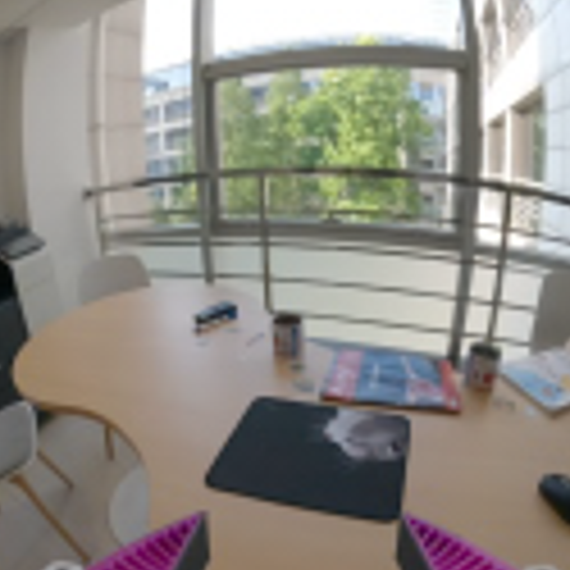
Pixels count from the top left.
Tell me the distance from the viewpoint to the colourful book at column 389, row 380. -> 79.4 cm or so.
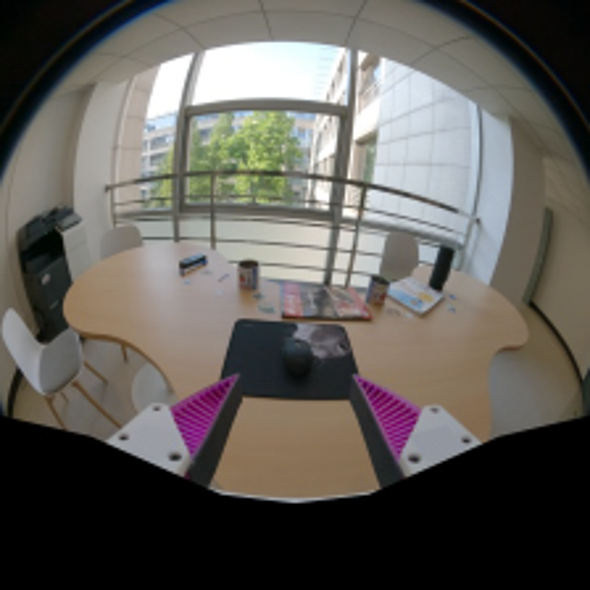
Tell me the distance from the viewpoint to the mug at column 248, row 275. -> 74.2 cm or so.
